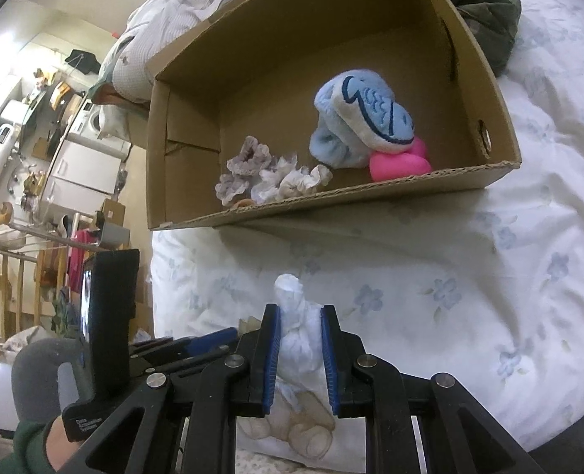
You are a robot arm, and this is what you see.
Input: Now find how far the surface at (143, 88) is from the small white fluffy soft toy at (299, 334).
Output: 23.6 inches.
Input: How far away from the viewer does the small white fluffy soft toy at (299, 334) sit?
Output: 4.5 inches.
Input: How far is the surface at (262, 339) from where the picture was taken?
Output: 3.6 inches.
